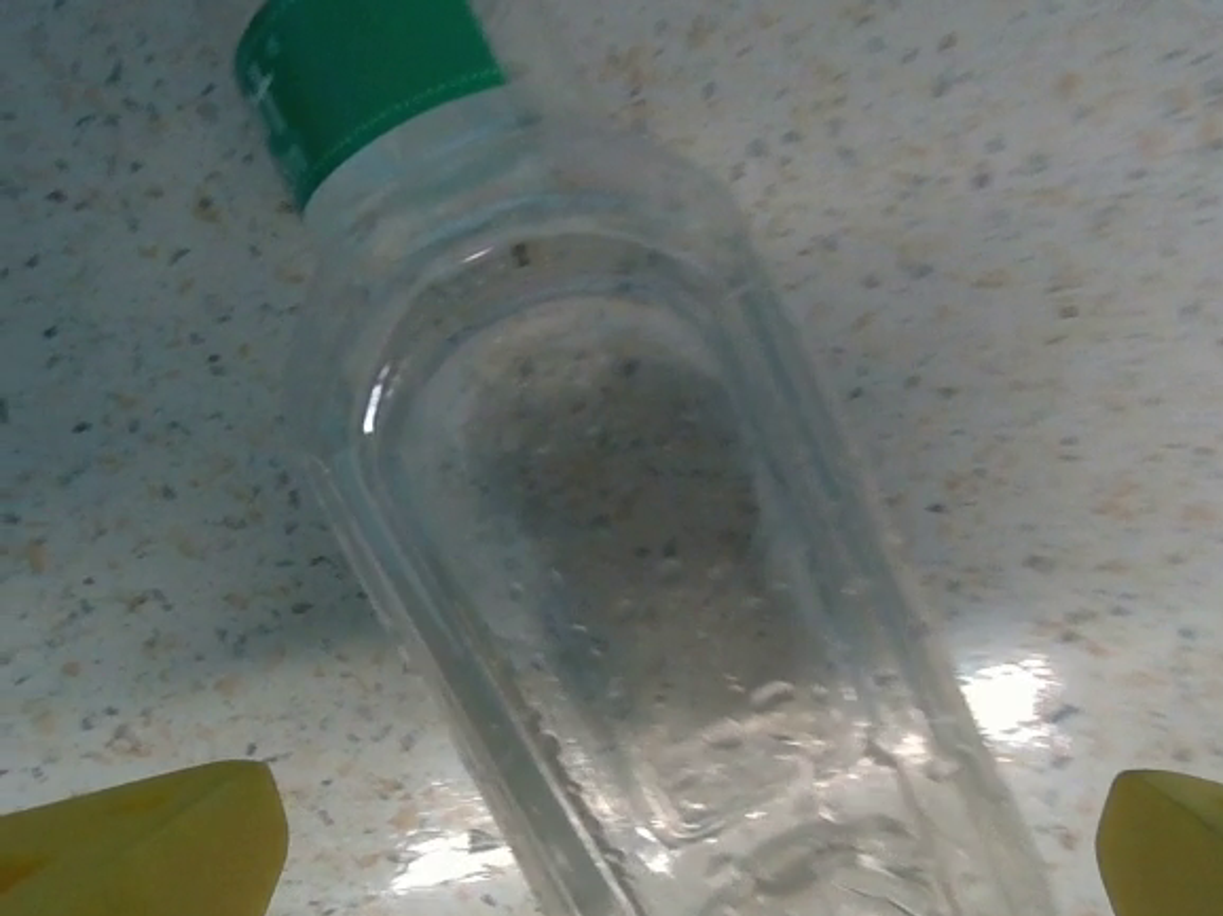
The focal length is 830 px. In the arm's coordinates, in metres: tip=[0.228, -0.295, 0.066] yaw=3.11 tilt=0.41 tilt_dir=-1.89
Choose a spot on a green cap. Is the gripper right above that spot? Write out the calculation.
Green cap: at (377, 81)
Going straight down, the gripper lands at: (654, 678)
Gap right in the image ≈ -0.034 m
Gap up in the image ≈ 0.080 m
Image right, in the arm's axes = (cos(yaw), sin(yaw)) = (cos(3.11), sin(3.11)) = (-1.000, 0.032)
Image up, in the arm's axes = (-sin(yaw), cos(yaw)) = (-0.032, -1.000)
Move = gap right × image right + gap up × image up = -0.034 × (-1.000, 0.032) + 0.080 × (-0.032, -1.000) = (0.031, -0.081) m
Goal = tip + move = (0.228, -0.295) + (0.031, -0.081) = (0.259, -0.376) m
Length of the move = √(0.031² + (-0.081)²) = 0.087 m
Lined up (within 0.02 m)? 0.087 ≥ 0.02, so no
